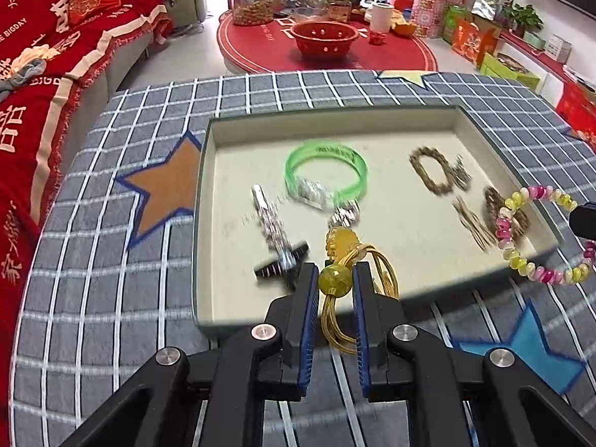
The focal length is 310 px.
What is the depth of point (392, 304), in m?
0.092
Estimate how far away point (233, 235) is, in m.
0.240
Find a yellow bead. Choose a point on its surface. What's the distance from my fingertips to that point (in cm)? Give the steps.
Where the fingertips would meet: pixel (336, 273), depth ≈ 13.1 cm
Yellow bead: pixel (334, 280), depth ≈ 11.9 cm
Forward = object depth - fingertip depth = 11.9 - 13.1 = -1.2 cm
Right of the fingertips ≈ -0.1 cm
Down from the fingertips ≈ 0.0 cm
Distance = √(forward² + right² + down²) = √((-1.2)² + (-0.1)² + 0.0²) = 1.2 cm
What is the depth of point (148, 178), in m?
0.278
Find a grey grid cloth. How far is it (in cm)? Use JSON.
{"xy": [103, 306], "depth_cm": 18.2}
